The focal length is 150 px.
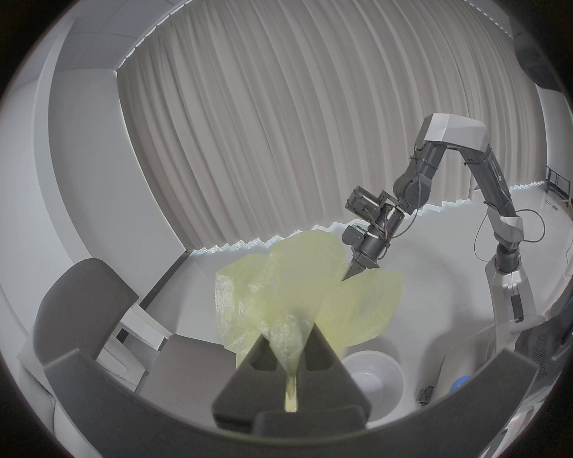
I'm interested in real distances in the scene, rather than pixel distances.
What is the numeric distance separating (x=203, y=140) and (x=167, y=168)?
1.836ft

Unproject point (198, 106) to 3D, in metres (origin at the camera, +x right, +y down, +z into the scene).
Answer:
(-0.794, -1.111, 1.036)

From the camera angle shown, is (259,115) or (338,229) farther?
(338,229)

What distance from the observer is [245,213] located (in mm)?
1542

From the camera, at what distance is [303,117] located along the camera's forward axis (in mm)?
1003

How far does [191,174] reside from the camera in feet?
4.464

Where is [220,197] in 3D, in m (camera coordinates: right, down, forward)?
(-0.672, -0.332, 1.487)

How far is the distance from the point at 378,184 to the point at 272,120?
100.1 cm

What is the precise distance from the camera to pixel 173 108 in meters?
1.014

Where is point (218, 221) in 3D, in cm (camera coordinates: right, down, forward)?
(-72.2, -8.2, 155.3)

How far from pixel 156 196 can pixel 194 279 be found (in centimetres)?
113.2

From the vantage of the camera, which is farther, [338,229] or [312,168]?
[338,229]

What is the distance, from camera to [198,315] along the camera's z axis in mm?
981

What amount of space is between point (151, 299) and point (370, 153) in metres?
2.528

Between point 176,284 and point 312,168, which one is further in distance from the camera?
point 176,284

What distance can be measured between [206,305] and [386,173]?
1.787 meters

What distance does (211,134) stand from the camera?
3.851 feet

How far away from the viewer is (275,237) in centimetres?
160.3

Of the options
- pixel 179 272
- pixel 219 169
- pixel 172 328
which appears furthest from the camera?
pixel 179 272

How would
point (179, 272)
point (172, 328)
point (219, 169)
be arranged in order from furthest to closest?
point (179, 272) > point (219, 169) > point (172, 328)

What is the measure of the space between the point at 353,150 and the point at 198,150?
4.537 feet

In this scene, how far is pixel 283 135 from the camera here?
1103 mm

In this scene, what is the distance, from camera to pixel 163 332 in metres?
0.379
